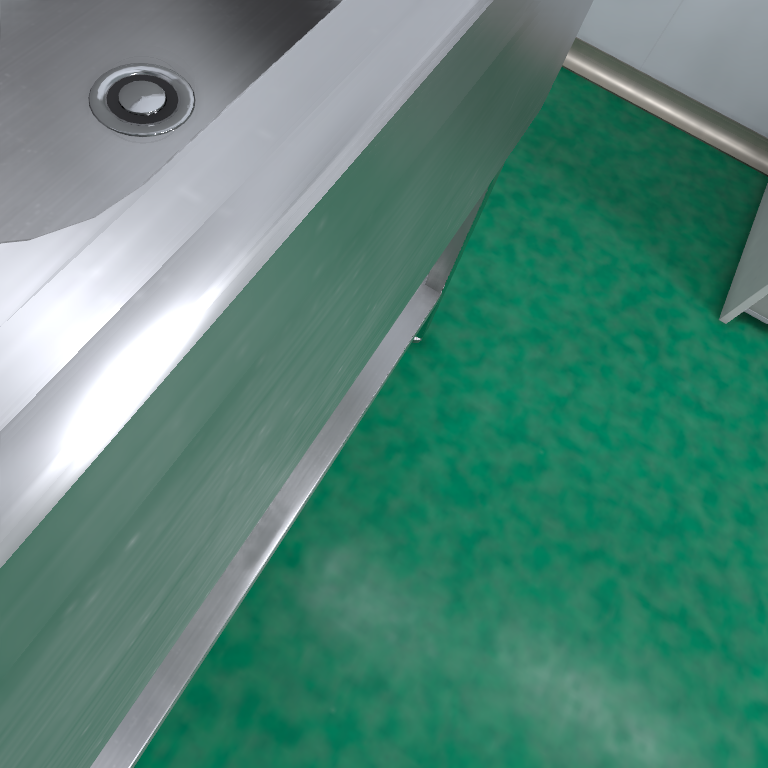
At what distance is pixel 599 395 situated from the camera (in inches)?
46.93

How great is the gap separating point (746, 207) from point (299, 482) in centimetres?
138.6

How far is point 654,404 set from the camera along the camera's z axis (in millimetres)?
1204

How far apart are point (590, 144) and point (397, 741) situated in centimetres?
141.8

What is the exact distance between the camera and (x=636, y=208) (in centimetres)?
142.3

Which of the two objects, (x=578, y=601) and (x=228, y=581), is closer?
(x=228, y=581)

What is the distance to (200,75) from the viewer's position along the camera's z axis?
54.4cm

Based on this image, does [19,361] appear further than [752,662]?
No

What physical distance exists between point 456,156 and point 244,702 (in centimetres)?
86.4

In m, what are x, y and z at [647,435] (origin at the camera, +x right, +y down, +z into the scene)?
(0.539, 0.105, 1.172)

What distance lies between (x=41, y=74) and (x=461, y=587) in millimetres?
908

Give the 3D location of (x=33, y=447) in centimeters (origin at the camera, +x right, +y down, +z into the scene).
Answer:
(-7.0, 1.3, 11.5)

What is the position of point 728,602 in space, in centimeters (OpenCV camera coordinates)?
(63.6, 40.3, 105.8)

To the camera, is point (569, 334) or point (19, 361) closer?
point (19, 361)

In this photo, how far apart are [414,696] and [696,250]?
1192 mm

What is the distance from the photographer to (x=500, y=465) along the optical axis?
109.6 cm

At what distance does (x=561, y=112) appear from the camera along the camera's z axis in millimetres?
1521

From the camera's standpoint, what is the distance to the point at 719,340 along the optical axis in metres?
1.298

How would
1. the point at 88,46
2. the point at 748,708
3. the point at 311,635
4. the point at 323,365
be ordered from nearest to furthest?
the point at 323,365 < the point at 88,46 < the point at 311,635 < the point at 748,708

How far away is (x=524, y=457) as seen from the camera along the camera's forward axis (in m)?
1.111

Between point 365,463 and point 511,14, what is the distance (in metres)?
0.877

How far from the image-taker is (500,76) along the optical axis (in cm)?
32.1

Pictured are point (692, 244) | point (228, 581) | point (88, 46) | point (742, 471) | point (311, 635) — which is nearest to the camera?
point (88, 46)
